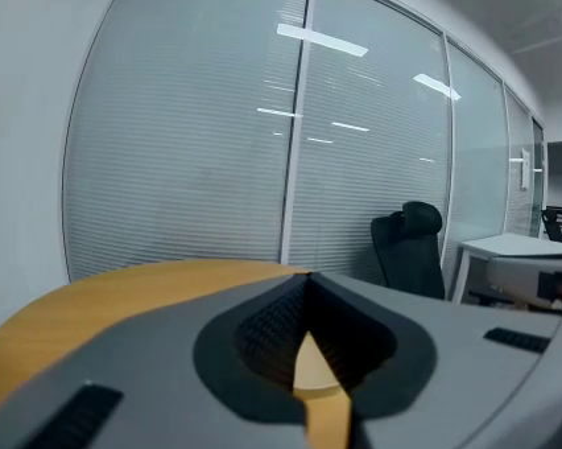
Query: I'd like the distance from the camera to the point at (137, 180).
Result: 70.0 centimeters.
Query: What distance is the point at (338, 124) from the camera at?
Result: 77.8 centimeters.
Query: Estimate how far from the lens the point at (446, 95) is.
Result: 83.4 centimeters.
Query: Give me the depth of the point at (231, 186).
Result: 77.2 centimeters.
